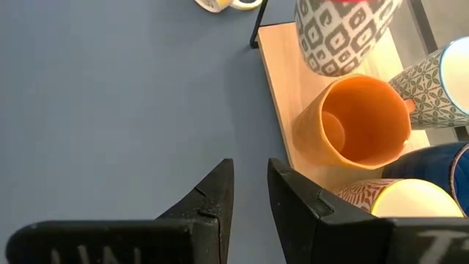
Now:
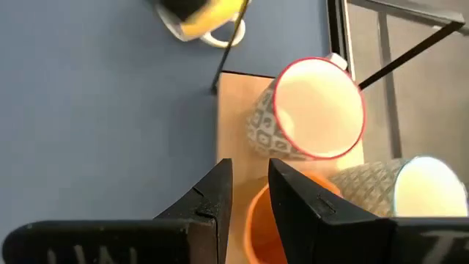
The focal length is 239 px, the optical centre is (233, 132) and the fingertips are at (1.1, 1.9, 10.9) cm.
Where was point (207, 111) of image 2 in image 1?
[252, 66]
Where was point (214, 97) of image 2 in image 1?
[256, 51]
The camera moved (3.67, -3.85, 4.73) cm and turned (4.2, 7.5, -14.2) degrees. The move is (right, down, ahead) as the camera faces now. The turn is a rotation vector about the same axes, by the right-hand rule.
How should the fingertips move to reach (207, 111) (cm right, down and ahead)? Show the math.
Same point in image 1: (252, 66)
Lens distortion: small
Corrected for the turn = (252, 66) rotated by (-4.2, -7.5, 14.2) degrees = (234, 87)
Disparity in x = 234 − 207 = 27 px
Pixels from centre = 234 − 233 = 1 px
Depth = (focal length × move right − pixels from centre × move ahead) ÷ disparity = (239 × 3.67 − 1 × 4.73) ÷ 27 = (877.13 − 4.73) ÷ 27 = 872.4 ÷ 27 = 32.3 cm
Right of the camera = (x − centre x) × depth ÷ focal length = (207 − 233) × 32.3 ÷ 239 = -3.5 cm
Down from the camera = (y − centre y) × depth ÷ focal length = (111 − 132) × 32.3 ÷ 239 = -2.8 cm
From the fingertips = (right, down, depth) − fingertips = (-3.5, -2.8, 32.3) − (1.1, 1.9, 10.9) = (-4.6, -4.7, 21.4) cm
Between the fingers? no
